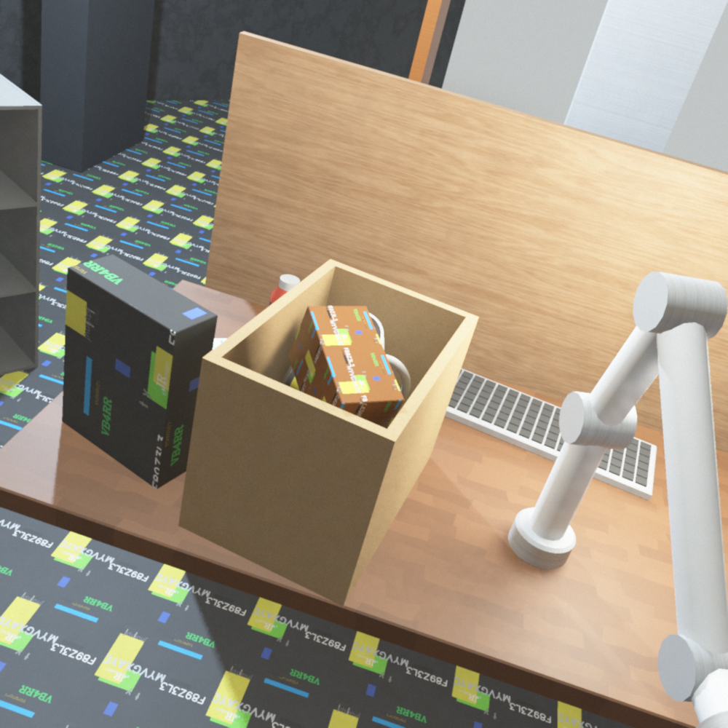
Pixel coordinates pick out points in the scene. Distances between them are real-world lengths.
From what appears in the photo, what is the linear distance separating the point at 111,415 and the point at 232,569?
0.228 meters

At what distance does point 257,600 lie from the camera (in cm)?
173.4

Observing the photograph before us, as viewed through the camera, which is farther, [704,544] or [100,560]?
[100,560]

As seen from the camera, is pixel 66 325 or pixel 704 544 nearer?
pixel 704 544

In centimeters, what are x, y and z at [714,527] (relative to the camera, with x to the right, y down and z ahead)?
(31.3, 14.6, 71.3)

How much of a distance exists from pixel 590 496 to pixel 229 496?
51.9 centimetres

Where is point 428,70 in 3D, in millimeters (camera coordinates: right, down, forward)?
(264, -1199, 3271)

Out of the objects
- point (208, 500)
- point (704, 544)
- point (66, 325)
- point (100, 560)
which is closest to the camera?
point (704, 544)

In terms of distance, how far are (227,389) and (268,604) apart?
1.095 metres

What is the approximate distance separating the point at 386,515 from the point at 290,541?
0.117m

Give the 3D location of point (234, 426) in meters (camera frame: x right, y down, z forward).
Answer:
(-0.126, 0.061, 0.777)

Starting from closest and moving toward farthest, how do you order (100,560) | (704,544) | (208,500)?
(704,544)
(208,500)
(100,560)

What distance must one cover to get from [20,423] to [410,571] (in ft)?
4.843

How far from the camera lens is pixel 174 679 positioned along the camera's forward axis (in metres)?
1.532

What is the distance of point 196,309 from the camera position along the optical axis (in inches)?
33.26

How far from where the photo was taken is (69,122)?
334.1 centimetres

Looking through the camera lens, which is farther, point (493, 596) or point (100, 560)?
point (100, 560)

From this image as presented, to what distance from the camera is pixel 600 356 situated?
4.563ft

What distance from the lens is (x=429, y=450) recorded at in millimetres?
1037

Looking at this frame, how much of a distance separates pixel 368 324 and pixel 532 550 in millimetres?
341

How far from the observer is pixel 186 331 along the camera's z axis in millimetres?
812

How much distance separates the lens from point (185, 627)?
1.637 m

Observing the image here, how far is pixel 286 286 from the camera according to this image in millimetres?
1190
